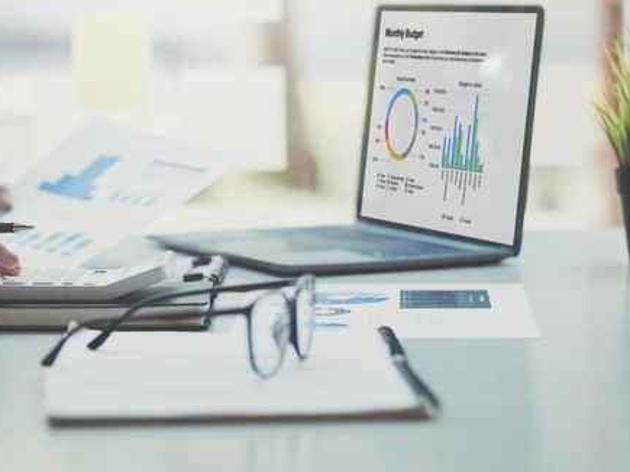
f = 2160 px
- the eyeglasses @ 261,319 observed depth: 4 feet
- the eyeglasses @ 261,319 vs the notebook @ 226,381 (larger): the notebook
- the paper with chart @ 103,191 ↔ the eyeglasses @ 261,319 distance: 1 foot
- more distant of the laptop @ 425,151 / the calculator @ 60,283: the laptop
